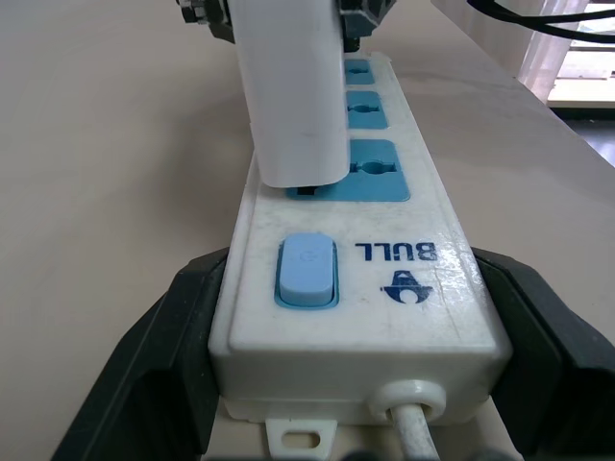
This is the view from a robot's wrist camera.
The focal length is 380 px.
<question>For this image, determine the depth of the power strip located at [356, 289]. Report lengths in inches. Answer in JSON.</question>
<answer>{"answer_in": 3.1}</answer>
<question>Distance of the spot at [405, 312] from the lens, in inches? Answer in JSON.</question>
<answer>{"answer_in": 2.9}</answer>
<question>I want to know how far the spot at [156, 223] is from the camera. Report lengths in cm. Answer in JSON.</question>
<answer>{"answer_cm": 14.2}</answer>
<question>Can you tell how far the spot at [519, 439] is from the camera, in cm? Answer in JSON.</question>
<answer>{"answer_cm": 6.8}</answer>
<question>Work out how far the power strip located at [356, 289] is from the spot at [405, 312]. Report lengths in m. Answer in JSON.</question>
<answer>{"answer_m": 0.011}</answer>
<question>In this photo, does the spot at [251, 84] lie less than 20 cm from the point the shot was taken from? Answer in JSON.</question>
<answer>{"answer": true}</answer>
